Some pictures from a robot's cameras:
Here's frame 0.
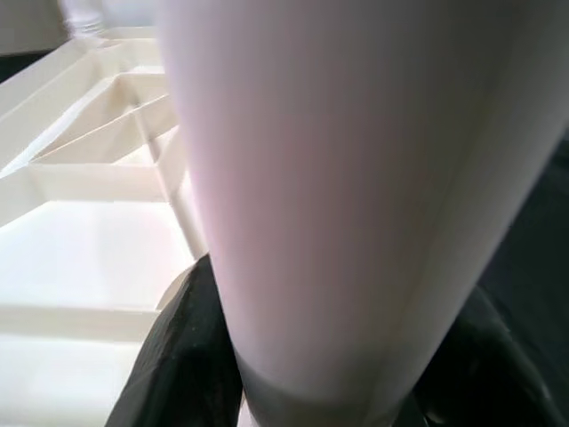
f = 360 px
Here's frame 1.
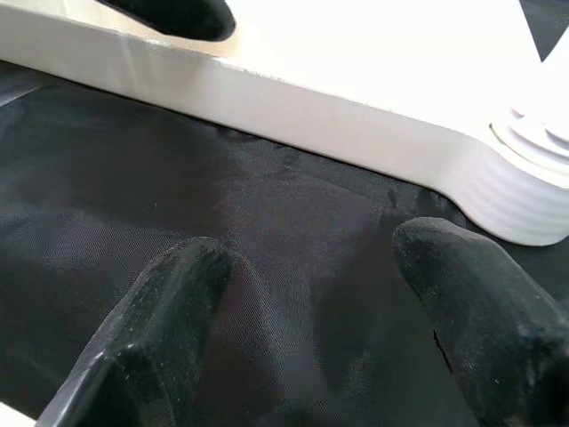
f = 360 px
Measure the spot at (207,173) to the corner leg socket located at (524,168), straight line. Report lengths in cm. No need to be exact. 13 centimetres.
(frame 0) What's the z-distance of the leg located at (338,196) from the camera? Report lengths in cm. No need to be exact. 5 centimetres.
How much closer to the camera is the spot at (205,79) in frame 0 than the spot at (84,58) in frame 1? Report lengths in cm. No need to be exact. 15 centimetres.
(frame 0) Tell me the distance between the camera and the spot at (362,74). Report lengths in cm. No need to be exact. 4 centimetres.
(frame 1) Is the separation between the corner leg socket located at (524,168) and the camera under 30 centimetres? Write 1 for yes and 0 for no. 1
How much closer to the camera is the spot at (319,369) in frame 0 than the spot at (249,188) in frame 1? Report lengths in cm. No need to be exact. 11 centimetres.
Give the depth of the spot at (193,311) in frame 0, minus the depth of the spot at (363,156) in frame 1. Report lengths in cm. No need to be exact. -11 centimetres.
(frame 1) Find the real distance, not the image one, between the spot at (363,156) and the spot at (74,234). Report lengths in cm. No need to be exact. 13 centimetres.
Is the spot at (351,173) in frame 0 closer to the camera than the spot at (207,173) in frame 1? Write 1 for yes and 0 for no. 1
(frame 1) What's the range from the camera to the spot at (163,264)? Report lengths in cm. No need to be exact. 8 centimetres.
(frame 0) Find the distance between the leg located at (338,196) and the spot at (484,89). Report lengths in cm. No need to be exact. 2 centimetres.
